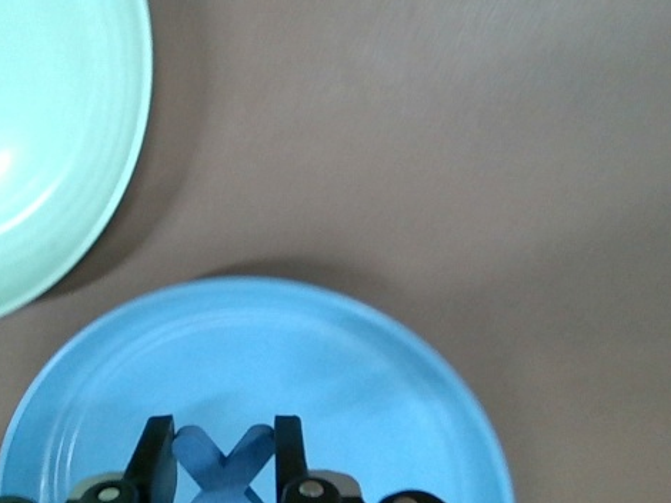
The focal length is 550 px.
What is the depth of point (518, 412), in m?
0.224
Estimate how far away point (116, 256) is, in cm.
22.7
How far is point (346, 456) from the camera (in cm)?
22.4
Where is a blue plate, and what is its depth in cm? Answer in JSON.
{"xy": [217, 353], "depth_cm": 21.7}
